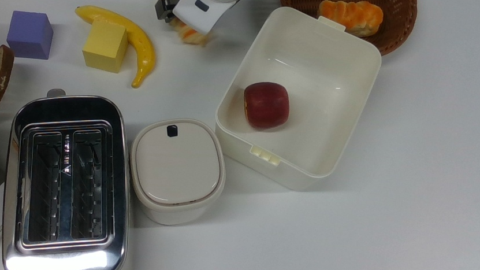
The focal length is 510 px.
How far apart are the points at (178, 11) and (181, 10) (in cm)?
0.4
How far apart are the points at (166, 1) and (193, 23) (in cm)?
11.3
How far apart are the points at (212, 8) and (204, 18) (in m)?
0.02
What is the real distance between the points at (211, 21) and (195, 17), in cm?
2.5
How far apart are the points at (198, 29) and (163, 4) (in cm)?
12.0
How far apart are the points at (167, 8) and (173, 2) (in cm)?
1.6
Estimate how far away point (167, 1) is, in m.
0.86
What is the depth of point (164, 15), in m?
0.89
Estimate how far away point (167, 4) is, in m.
0.85
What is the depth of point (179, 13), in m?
0.76
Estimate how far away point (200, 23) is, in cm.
76.3
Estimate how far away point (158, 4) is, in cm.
88.5
